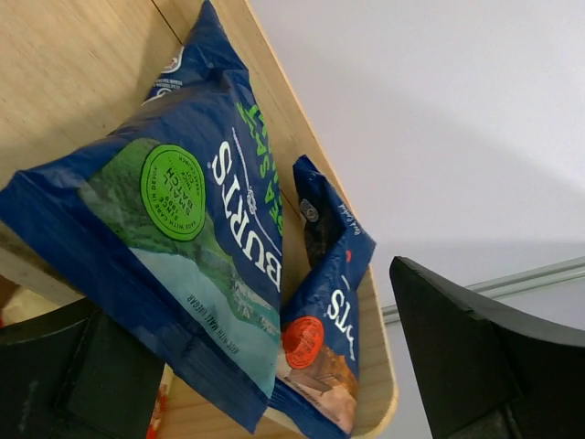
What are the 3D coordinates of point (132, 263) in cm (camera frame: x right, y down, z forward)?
(-4.5, 1.1, 9.9)

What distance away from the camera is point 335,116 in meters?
0.423

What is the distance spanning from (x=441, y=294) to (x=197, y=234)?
83 millimetres

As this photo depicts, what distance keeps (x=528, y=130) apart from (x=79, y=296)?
50.9 cm

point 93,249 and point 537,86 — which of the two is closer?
point 93,249

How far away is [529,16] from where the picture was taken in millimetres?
348

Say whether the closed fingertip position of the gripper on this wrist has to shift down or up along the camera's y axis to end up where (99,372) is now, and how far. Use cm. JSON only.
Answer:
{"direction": "down", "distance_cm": 1.7}

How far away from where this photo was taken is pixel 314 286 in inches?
8.40

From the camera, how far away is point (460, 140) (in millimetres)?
451

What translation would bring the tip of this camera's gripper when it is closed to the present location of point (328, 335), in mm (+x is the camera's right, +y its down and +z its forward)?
(23, 49, 66)

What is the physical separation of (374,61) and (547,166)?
0.987 feet

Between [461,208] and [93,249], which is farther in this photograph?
[461,208]

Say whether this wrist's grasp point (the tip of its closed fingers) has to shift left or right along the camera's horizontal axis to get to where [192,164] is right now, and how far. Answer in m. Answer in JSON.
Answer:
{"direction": "left", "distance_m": 0.035}

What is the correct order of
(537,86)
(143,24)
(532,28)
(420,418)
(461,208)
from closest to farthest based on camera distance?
(143,24)
(532,28)
(537,86)
(461,208)
(420,418)

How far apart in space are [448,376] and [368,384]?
0.620 ft

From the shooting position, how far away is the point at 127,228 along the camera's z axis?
0.099m

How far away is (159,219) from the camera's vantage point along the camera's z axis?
11.0 centimetres

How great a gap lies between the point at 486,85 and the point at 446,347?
15.50 inches

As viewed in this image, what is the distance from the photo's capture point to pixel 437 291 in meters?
0.108

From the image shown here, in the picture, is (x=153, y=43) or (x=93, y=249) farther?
(x=153, y=43)

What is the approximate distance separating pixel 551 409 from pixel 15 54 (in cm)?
17.9

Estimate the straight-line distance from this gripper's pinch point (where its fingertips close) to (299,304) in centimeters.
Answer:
6.4

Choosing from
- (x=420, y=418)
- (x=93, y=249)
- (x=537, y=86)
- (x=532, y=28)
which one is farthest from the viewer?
(x=420, y=418)

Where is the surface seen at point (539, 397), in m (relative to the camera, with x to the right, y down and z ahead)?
(0.045, 0.032, 0.064)

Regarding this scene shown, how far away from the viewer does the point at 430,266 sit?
2.142 feet

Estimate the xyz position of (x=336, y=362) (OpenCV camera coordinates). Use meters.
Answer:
(0.027, 0.088, 0.225)

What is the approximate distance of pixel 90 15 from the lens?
0.166 m
